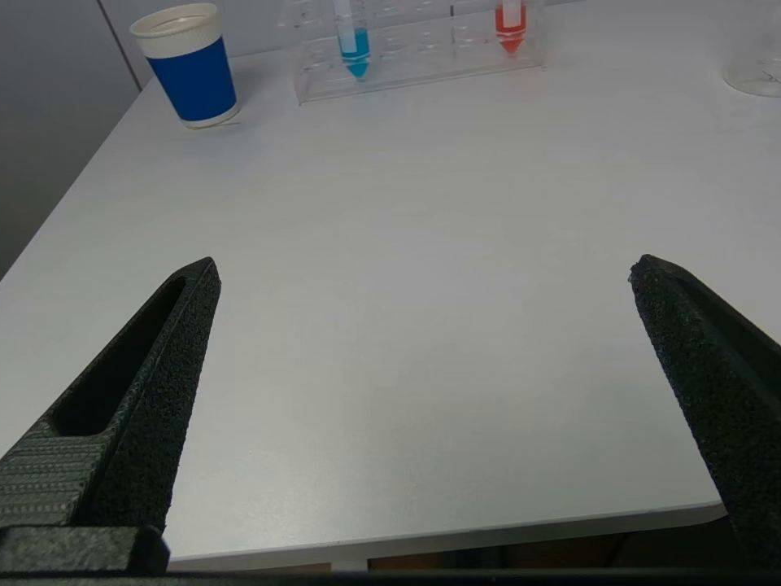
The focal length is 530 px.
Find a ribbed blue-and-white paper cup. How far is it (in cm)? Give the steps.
Location: (176, 33)
Endpoints: (156, 75), (227, 57)
Size in the image = √((227 − 156)² + (75 − 57)²) = 73 px
Actual size ≈ 6.5 cm
Depth = focal length × actual size / size in the image = 530 × 6.5 / 73 = 47.2 cm
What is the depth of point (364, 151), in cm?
43.0
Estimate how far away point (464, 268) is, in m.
0.31
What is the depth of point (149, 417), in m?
0.08
